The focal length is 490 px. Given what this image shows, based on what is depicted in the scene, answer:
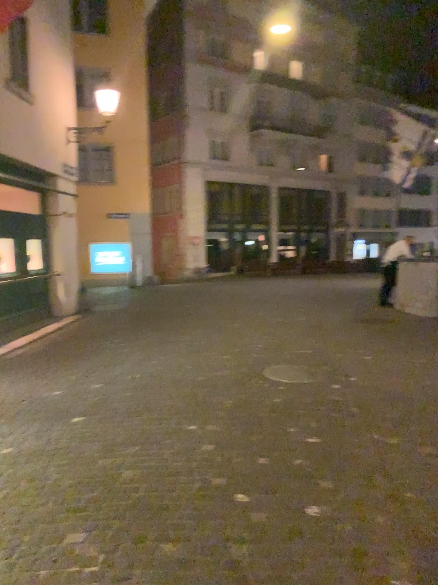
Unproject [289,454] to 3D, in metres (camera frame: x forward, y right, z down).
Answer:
(3.53, 0.52, 1.22)

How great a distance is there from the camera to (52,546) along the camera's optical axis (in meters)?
2.50

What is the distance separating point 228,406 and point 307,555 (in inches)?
83.2

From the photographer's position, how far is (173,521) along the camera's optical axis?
8.82 ft

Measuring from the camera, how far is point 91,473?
3.30 m

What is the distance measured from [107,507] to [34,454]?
1.10 m

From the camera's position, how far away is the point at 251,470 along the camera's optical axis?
10.7ft

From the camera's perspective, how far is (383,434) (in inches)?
154

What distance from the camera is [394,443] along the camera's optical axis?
3732 millimetres

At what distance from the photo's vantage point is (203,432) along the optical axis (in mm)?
3934

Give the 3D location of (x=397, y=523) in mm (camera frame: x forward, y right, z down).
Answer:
(2697, 995, 1317)

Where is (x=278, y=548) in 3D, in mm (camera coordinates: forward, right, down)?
(2465, 306, 1331)

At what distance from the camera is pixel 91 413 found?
4426 millimetres

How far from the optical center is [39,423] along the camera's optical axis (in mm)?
4312
